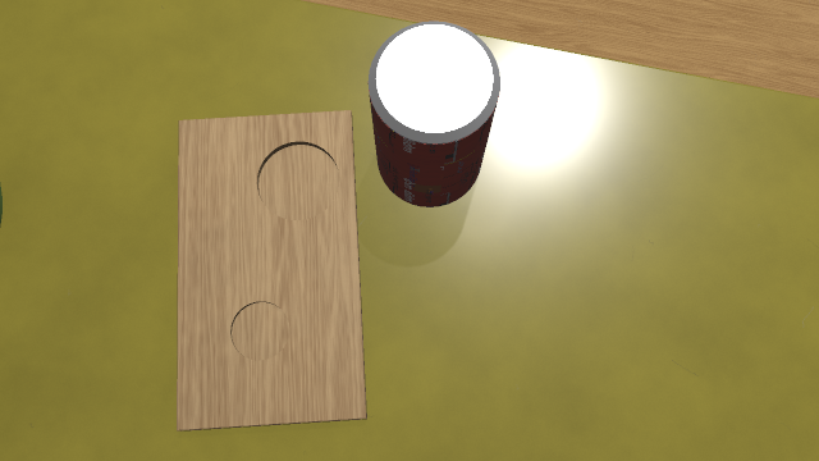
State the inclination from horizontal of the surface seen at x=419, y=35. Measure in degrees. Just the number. 1
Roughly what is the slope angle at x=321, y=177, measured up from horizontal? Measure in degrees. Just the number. 0
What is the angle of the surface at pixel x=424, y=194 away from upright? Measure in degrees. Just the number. 0
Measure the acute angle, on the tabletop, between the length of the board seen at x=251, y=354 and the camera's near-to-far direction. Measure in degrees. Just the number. 3
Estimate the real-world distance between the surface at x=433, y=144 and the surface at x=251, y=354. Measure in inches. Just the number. 7
